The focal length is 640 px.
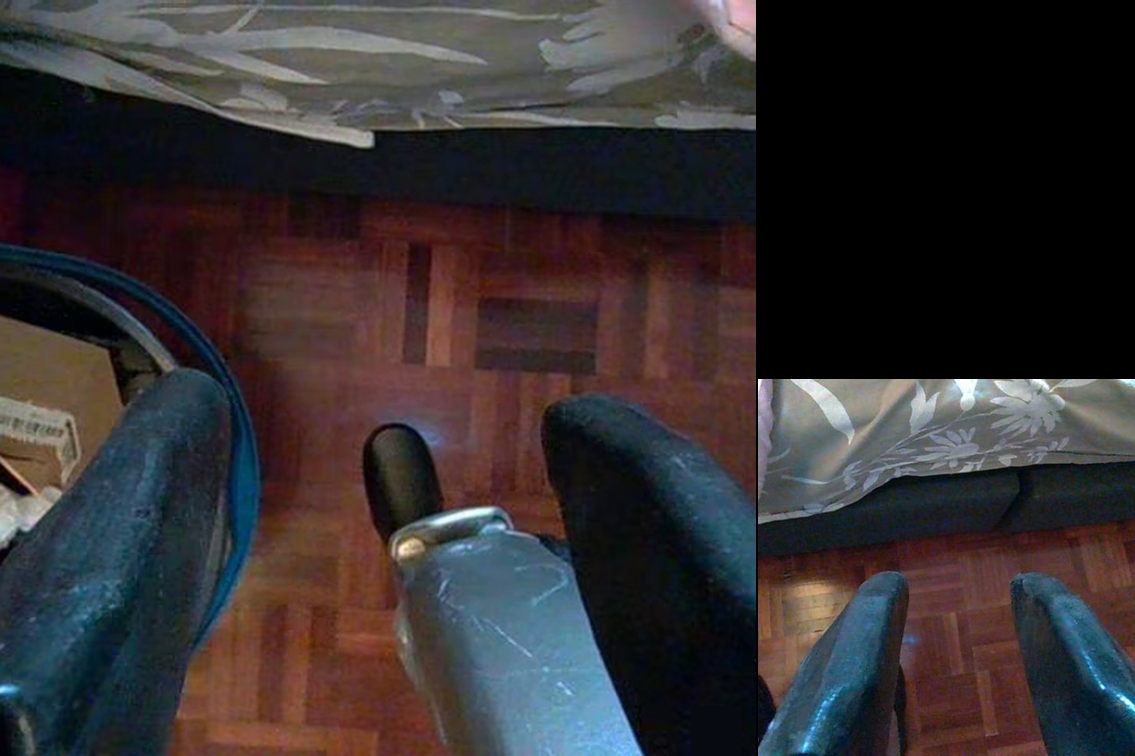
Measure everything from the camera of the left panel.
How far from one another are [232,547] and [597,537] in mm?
486

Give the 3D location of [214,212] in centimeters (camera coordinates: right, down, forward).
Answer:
(-17.6, -17.9, 67.0)

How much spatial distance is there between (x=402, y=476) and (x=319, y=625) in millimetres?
185

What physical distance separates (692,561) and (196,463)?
56 mm

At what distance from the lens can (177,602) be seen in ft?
0.227

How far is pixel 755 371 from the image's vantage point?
0.695 m

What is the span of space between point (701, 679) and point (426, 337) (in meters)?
0.618

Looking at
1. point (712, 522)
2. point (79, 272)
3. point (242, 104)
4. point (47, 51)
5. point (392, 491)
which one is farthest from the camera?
point (392, 491)

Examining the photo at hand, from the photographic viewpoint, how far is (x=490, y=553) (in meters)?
0.256

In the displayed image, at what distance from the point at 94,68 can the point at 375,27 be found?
0.177 meters

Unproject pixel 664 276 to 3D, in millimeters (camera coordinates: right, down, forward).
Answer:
(304, -109, 691)

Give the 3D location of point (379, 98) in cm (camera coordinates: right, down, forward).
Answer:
(0.0, -17.5, 39.5)

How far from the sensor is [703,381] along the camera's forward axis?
0.692 metres

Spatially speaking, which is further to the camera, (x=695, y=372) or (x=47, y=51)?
(x=695, y=372)

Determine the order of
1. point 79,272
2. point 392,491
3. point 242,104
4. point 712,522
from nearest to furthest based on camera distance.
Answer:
point 712,522, point 242,104, point 79,272, point 392,491

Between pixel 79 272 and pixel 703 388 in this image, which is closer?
pixel 79 272

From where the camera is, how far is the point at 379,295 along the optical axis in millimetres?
676

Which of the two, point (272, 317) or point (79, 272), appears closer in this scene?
point (79, 272)

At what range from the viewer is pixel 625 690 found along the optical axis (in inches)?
3.10

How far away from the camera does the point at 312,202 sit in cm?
67.3

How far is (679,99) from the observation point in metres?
0.391

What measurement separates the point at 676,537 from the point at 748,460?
728 millimetres

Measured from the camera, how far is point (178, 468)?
0.070 metres
